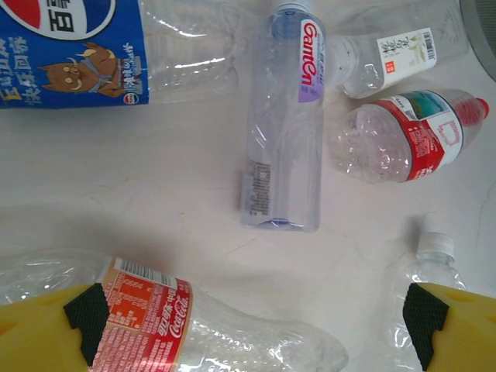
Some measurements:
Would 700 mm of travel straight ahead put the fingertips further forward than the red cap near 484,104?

yes

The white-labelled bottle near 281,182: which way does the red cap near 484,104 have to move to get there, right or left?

left

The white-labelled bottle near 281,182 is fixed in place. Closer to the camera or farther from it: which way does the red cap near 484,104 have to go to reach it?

closer

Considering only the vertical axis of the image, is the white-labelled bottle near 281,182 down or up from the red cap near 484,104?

down

